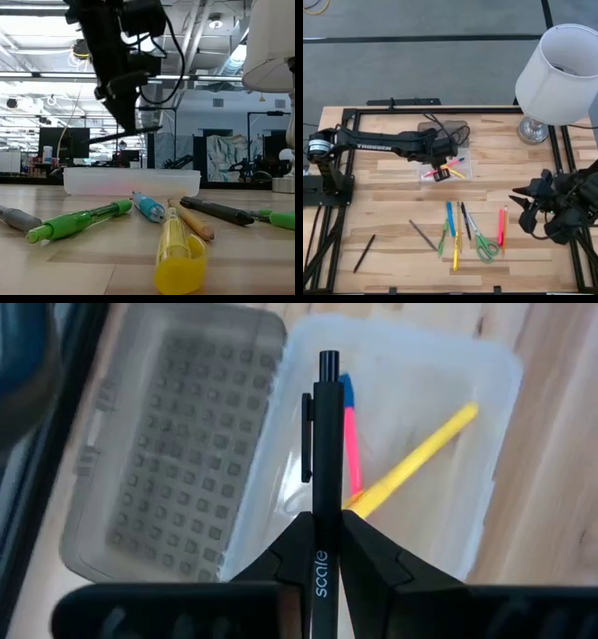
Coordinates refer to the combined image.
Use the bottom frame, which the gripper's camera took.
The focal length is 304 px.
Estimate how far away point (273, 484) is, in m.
0.22
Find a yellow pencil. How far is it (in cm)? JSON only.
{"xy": [421, 456], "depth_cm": 18.8}
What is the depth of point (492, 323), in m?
0.20
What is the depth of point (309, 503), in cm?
21.4
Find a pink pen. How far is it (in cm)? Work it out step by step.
Location: (352, 443)
Edges: (344, 377), (356, 494)
Size in pixels = sqrt((356 - 344)^2 + (494 - 377)^2) = 118 px
Actual size ≈ 7.9 cm
Distance = focal length * actual size / size in pixels = 304 * 7.9 / 118 = 20.4 cm
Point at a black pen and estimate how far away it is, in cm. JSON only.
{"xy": [325, 443], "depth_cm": 9.6}
